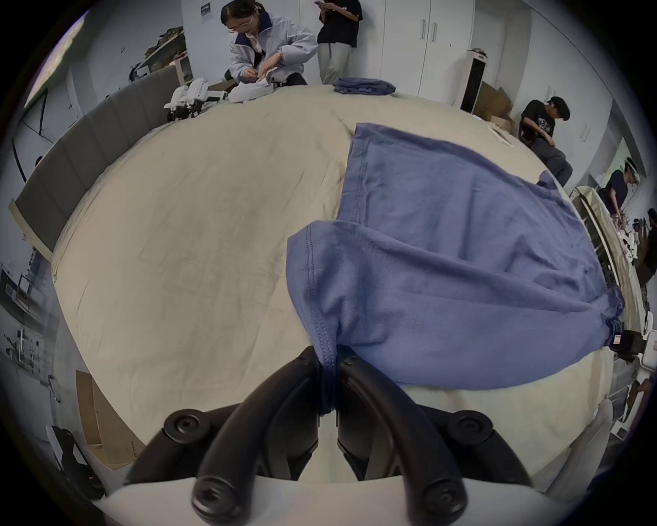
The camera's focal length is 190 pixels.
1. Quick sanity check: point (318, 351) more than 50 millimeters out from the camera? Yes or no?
Yes.
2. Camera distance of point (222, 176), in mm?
About 249 millimeters from the camera.
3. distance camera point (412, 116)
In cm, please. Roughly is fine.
40 centimeters.
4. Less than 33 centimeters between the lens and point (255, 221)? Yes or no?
Yes.
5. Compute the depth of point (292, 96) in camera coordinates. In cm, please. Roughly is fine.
Close to 51 centimeters.
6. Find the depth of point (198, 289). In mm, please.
Its depth is about 161 millimeters.
